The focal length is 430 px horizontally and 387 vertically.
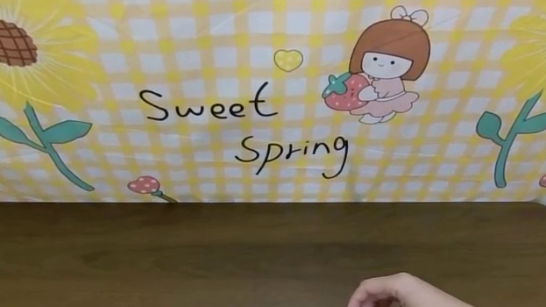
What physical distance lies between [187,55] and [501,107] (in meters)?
0.40

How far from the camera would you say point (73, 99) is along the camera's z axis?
0.51 meters

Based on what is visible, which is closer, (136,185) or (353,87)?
(353,87)

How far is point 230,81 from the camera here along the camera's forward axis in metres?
0.51

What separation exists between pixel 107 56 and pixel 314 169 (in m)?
0.32

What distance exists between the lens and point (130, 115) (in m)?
0.53

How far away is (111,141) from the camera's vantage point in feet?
1.84

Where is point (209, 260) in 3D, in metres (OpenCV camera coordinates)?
(-0.088, 0.162, 0.573)

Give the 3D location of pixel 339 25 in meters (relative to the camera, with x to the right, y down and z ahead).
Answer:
(0.070, -0.148, 0.472)

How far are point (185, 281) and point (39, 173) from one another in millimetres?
276

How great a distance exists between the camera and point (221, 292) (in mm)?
529

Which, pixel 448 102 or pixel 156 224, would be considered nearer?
pixel 448 102

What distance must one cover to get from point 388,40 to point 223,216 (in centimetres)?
36.2

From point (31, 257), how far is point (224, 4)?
461mm

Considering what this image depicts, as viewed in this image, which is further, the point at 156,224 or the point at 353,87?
the point at 156,224

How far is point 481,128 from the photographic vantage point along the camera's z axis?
1.917 feet

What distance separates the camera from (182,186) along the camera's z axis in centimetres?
64.8

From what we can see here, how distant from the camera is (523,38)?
1.630 feet

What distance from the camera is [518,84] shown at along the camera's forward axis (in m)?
0.54

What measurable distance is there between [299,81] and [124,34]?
19.4 centimetres

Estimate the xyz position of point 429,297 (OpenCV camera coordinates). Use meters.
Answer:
(0.153, 0.156, 0.403)
